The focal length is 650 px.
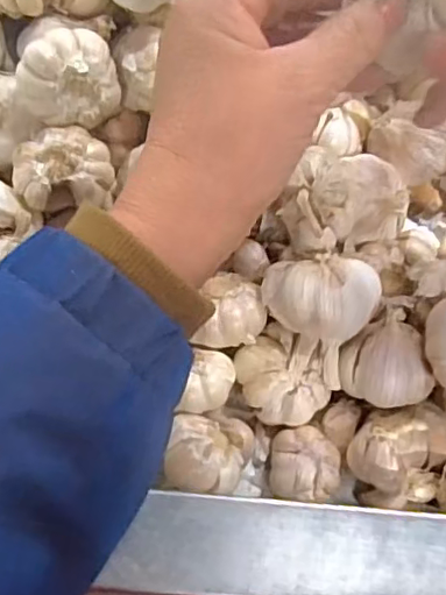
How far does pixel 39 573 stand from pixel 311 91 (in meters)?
0.178

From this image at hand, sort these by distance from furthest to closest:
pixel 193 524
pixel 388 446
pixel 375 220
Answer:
pixel 375 220 > pixel 388 446 > pixel 193 524

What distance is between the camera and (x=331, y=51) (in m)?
0.221

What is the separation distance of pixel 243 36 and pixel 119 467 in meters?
0.149

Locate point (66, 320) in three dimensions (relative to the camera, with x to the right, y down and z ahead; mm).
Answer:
(-48, 7, 200)

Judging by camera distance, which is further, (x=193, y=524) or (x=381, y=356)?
(x=381, y=356)

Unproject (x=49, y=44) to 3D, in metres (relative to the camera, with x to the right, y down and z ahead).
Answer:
(-0.077, -0.112, 0.282)

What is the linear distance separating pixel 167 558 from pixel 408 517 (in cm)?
9.7

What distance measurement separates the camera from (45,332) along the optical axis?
0.648 feet

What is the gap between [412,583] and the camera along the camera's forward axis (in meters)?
0.263

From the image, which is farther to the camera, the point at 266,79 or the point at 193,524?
the point at 193,524

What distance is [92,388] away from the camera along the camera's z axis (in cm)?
20.0

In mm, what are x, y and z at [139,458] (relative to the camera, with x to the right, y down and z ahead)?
(-29, 55, 226)

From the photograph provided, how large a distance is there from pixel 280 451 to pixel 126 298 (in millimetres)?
147

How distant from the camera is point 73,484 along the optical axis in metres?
0.204

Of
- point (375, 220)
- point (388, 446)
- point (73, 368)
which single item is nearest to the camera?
point (73, 368)

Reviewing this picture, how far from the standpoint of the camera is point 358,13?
22.7 centimetres

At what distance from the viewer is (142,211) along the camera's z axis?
0.701 ft

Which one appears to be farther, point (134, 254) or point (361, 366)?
point (361, 366)

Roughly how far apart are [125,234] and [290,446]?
0.154 meters

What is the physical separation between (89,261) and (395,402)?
0.170 meters

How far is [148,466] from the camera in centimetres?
23.6

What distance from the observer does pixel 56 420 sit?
19.4cm
